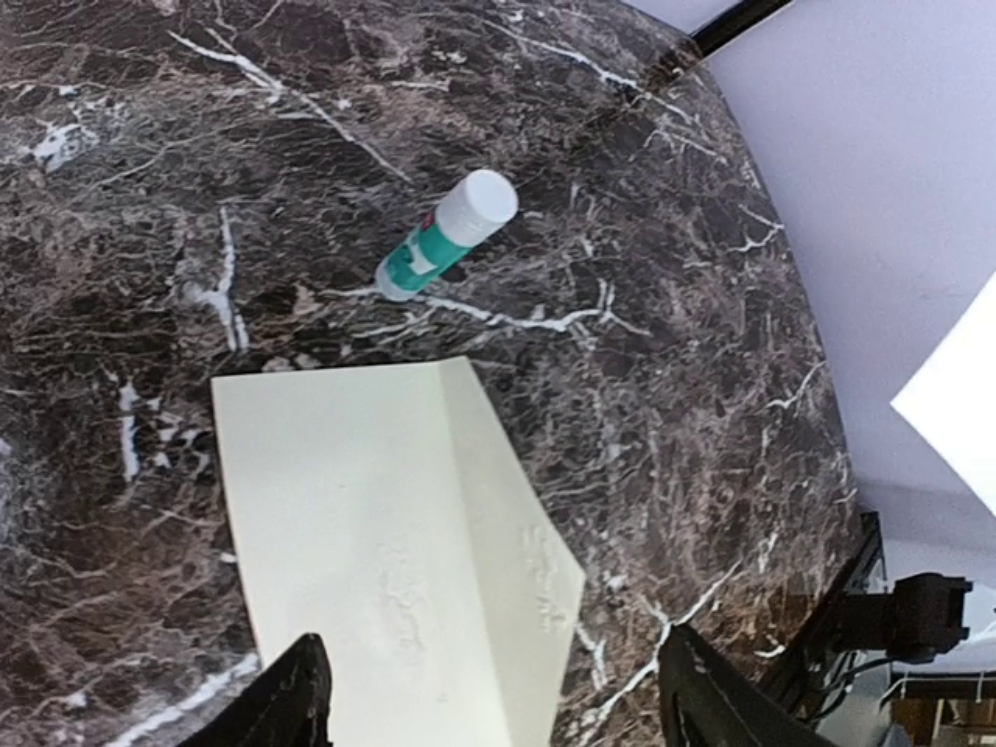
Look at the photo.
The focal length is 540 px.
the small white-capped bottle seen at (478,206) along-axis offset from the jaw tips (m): 0.136
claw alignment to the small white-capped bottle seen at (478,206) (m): left: 0.006; up: 0.067
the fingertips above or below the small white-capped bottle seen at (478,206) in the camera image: below
